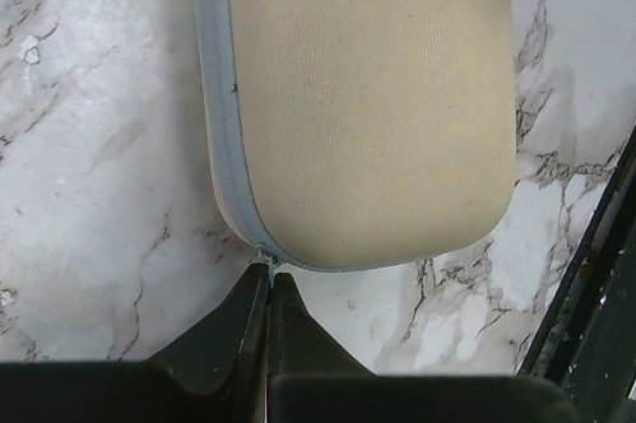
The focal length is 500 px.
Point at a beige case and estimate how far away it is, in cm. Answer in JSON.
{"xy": [354, 32], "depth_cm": 10.5}
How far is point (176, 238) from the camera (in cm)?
15.2
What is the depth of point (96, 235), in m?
0.14
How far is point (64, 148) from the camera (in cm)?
13.8
